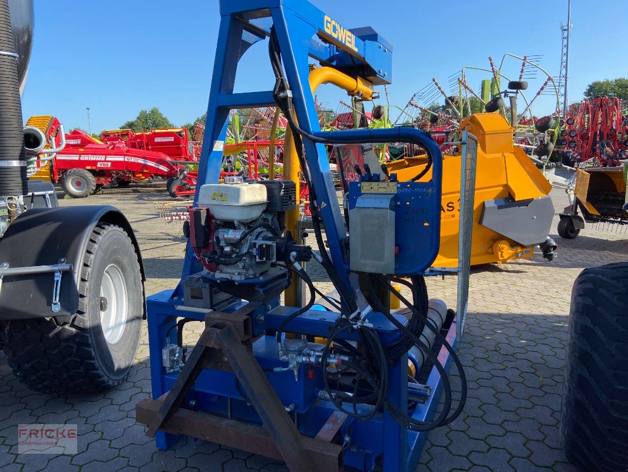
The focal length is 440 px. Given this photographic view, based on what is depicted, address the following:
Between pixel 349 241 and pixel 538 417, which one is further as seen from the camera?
pixel 538 417

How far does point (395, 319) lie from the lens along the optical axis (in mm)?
1922

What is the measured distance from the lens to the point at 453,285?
5621 mm

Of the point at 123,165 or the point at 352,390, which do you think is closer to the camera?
the point at 352,390

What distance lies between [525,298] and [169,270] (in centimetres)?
477

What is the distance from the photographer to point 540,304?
479 cm

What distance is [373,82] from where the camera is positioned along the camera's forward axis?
329cm

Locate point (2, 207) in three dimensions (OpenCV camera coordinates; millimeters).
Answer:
(-1952, -175, 2729)

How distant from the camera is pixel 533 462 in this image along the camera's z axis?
237 cm

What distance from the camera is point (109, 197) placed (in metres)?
16.9

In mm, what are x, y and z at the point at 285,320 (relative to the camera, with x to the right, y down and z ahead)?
(-136, 404, 2078)

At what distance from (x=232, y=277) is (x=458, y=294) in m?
2.09

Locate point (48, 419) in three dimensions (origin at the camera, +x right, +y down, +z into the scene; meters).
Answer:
(-1.70, 1.17, 2.79)

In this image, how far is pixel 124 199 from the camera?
16.5 metres

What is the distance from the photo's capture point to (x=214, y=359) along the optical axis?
2021mm

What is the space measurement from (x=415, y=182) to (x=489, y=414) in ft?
6.11

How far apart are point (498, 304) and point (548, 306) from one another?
20.5 inches

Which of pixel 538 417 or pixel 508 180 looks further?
pixel 508 180

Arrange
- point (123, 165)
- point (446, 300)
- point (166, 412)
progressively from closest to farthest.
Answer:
point (166, 412)
point (446, 300)
point (123, 165)

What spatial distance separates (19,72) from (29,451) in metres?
2.35

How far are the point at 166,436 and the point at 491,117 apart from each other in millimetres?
4615

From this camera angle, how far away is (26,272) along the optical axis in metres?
2.38

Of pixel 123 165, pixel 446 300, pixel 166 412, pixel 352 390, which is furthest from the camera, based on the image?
pixel 123 165
